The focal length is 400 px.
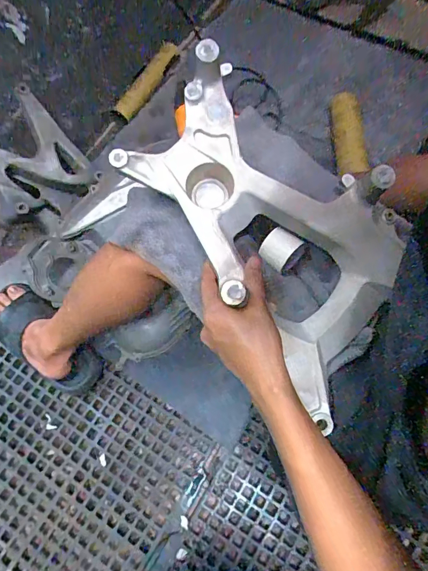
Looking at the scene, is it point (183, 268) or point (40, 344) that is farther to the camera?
point (40, 344)

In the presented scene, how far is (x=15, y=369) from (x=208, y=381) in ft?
1.347

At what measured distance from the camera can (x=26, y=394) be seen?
2.683ft

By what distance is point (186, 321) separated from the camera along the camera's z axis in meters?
0.807

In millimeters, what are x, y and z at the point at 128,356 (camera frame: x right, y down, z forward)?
(-174, 143, 807)

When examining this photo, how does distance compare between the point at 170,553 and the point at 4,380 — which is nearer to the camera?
the point at 170,553

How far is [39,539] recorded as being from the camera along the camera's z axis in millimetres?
722

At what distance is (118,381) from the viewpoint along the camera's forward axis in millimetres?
809

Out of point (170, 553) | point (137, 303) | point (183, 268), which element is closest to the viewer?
point (183, 268)

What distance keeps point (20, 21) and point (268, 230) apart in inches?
23.75

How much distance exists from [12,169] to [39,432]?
51.9 cm

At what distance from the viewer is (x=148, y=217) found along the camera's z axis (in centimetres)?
48.9

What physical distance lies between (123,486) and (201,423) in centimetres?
18.4

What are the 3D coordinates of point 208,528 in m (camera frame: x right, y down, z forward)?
(-0.010, 0.436, 0.716)

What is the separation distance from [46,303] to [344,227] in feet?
2.223

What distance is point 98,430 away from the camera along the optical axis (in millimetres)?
792

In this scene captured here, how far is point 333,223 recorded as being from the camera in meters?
0.431

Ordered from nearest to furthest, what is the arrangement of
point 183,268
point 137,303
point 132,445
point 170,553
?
point 183,268 < point 137,303 < point 170,553 < point 132,445

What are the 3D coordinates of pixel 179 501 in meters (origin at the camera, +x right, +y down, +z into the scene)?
(-0.064, 0.398, 0.734)

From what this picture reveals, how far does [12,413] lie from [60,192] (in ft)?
1.519

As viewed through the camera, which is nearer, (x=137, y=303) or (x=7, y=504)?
(x=137, y=303)

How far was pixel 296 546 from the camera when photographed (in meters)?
0.695

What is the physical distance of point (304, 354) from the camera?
0.426 metres
